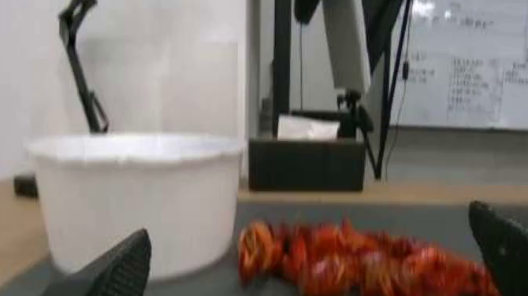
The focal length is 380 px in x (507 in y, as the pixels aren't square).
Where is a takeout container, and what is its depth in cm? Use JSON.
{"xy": [109, 186], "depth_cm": 32.5}
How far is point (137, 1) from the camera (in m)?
0.838
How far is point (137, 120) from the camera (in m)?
0.879
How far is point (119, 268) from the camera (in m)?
0.102
